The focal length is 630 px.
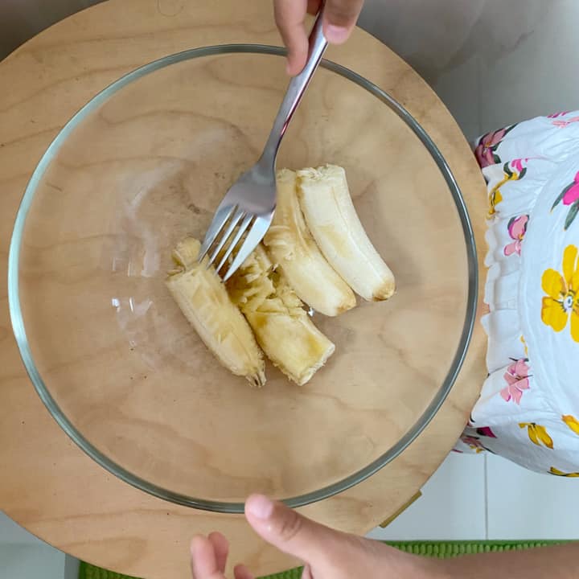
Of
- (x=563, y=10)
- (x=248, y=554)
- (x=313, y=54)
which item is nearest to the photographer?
(x=313, y=54)

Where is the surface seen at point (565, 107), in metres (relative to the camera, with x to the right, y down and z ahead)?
(0.31, -0.20, 0.70)

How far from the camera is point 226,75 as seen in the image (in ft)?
1.55

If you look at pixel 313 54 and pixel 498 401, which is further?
pixel 498 401

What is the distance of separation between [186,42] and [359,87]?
15cm

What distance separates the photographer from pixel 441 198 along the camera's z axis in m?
0.48

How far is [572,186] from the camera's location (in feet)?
1.47

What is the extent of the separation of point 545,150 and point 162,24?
33cm

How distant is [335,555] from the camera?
0.33 metres

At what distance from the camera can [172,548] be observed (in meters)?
0.49

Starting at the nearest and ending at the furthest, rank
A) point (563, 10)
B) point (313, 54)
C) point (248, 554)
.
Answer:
point (313, 54), point (248, 554), point (563, 10)

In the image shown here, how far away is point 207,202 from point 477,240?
0.23m

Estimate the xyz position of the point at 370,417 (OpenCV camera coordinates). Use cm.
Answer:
(6, 10, 47)

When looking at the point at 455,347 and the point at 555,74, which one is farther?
the point at 555,74

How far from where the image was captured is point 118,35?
509mm

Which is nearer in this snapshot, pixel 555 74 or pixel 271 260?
pixel 271 260

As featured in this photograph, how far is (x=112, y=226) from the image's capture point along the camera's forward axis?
0.48 meters

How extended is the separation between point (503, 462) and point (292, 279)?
0.55 m

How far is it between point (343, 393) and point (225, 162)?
205mm

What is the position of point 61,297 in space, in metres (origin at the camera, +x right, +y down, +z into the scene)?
(-0.16, 0.01, 0.45)

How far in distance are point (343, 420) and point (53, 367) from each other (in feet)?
0.69

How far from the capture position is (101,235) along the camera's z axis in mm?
472

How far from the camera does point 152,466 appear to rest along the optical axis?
44 cm
